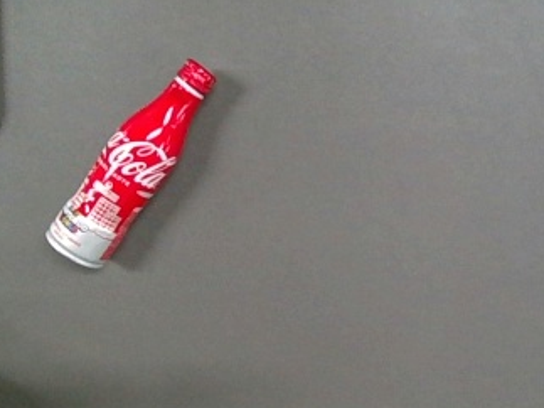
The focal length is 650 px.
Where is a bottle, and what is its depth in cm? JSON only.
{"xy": [138, 157], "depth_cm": 51.3}
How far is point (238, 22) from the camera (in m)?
0.546
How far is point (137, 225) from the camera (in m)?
0.565
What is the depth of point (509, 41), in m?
0.549
